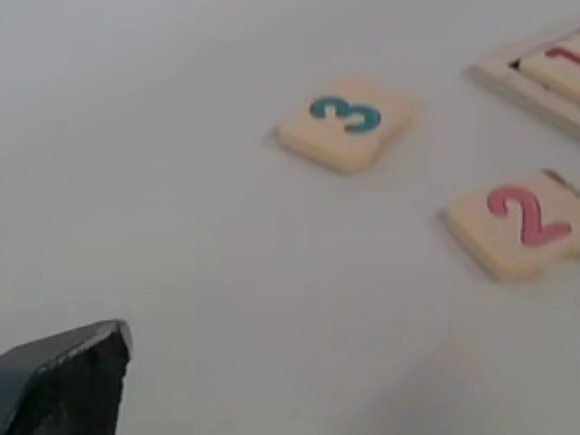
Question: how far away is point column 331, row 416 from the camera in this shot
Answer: 149 mm

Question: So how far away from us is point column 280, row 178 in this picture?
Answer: 203 mm

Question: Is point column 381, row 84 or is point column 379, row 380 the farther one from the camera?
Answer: point column 381, row 84

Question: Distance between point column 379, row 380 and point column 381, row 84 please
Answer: 110 mm

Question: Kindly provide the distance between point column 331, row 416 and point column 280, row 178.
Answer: 73 mm

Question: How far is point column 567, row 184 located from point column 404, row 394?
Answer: 83 mm

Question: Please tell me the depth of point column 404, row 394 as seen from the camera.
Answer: 154 mm

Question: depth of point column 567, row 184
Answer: 204 mm

